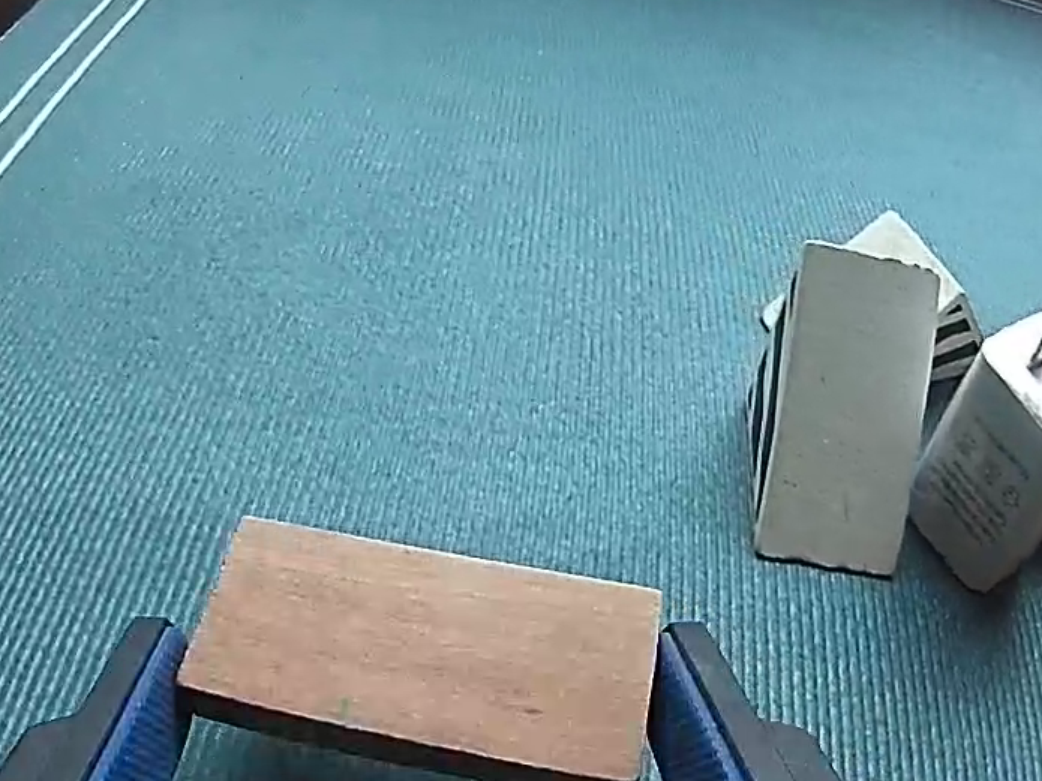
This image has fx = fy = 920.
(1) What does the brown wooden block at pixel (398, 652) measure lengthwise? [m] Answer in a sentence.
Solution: That's around 0.058 m.
